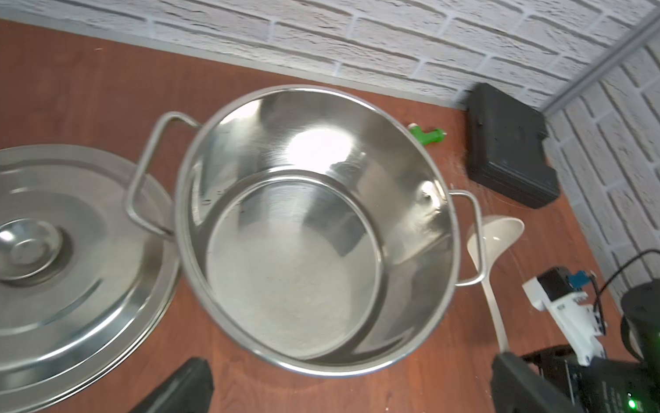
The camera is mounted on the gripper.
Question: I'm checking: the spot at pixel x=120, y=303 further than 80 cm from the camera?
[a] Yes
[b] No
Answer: b

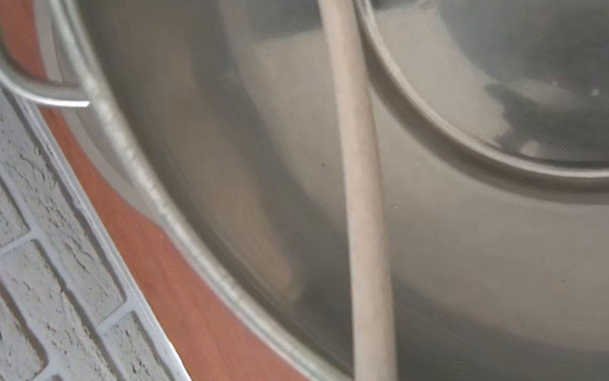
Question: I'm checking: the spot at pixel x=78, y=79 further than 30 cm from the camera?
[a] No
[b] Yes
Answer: a

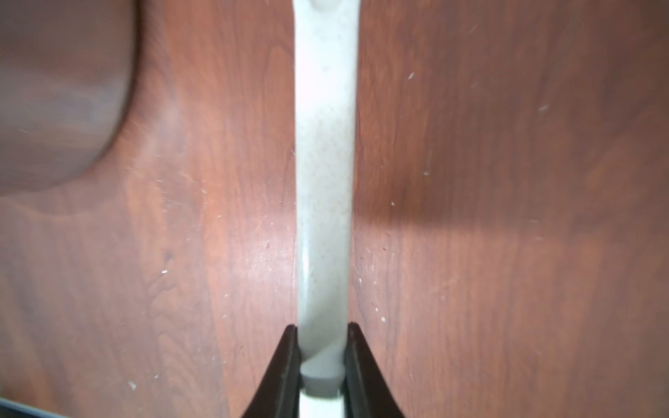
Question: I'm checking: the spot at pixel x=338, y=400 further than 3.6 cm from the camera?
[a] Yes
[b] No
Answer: a

